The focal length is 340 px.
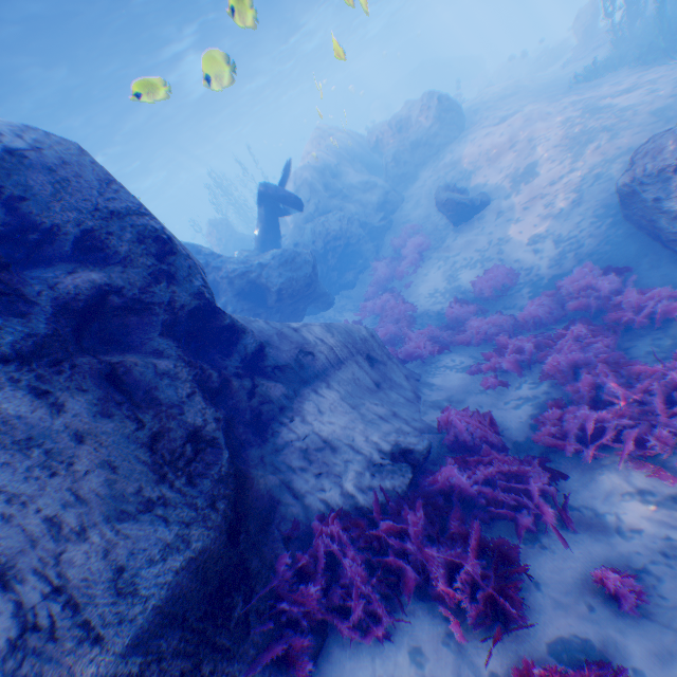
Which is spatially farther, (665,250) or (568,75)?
(568,75)

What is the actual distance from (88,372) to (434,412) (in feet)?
18.9

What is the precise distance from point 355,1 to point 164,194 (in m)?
42.0

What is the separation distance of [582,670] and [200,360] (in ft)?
17.6

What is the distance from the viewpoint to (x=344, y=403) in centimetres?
647

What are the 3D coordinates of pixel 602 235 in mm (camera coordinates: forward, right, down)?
(9102, 7096, -2773)

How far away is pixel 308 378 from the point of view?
688 centimetres

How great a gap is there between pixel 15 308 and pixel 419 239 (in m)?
14.1

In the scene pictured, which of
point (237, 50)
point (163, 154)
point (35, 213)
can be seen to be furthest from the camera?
point (163, 154)

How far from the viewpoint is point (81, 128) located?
21.0m

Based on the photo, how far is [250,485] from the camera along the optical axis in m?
4.09

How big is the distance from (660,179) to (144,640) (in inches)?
420

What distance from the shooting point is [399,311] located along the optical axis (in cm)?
1234

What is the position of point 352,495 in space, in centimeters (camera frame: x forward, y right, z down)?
(482, 20, 224)

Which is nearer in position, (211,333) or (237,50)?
(211,333)

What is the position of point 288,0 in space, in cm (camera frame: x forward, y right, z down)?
(2230, -331, -2226)

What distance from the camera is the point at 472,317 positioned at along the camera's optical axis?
32.1 feet

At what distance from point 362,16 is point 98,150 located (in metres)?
29.9

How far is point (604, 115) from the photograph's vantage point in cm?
1137

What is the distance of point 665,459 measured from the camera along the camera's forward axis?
443 centimetres

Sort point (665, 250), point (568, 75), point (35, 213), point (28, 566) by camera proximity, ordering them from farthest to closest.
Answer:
point (568, 75), point (665, 250), point (35, 213), point (28, 566)

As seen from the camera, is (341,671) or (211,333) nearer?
(341,671)

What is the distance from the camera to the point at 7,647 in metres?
2.36
